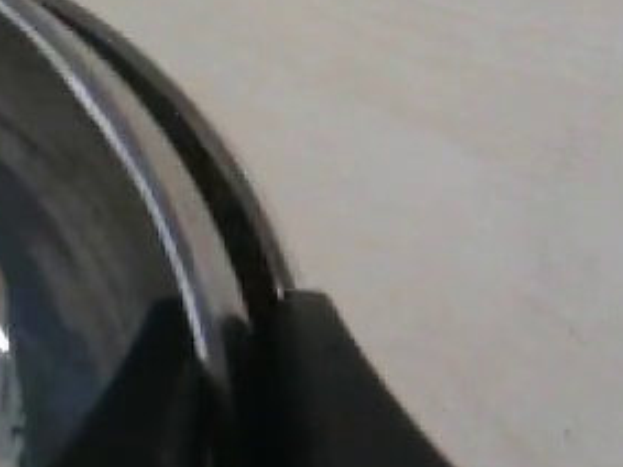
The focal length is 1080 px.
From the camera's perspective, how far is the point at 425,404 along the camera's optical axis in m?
0.204

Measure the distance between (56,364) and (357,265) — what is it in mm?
76

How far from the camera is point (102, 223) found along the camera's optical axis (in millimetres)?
143

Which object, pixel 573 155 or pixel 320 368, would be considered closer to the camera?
pixel 320 368

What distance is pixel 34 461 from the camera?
0.465ft

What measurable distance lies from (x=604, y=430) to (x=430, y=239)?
0.144ft

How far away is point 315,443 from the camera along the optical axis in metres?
0.090

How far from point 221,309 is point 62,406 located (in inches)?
1.59

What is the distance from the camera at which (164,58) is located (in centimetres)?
21.0

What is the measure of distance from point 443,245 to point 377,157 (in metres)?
0.020

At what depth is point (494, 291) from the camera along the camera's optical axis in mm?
204

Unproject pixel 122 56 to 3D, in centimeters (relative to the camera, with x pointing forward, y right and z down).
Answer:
(21.0, -3.7, -3.5)

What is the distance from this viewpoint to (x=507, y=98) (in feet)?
0.672

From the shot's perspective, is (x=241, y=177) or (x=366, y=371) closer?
(x=366, y=371)

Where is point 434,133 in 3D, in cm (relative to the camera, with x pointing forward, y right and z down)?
(20.6, 2.3, -1.9)

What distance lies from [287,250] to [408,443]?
0.118 meters

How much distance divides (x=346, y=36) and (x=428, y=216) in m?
0.038

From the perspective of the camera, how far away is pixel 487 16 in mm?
206

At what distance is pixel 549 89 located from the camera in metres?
0.204

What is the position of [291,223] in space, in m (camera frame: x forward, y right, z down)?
(0.207, -0.004, -0.002)
